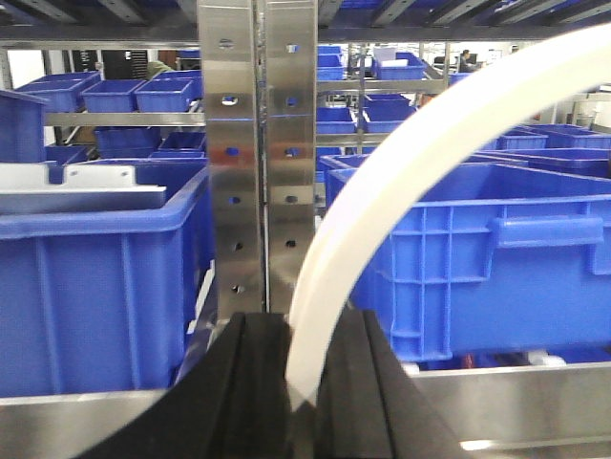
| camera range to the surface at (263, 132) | 451 mm. |
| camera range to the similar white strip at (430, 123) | 85 mm. |
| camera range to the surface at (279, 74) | 433 mm. |
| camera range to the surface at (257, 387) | 89 mm. |
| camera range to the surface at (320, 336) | 91 mm. |
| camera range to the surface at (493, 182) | 827 mm. |
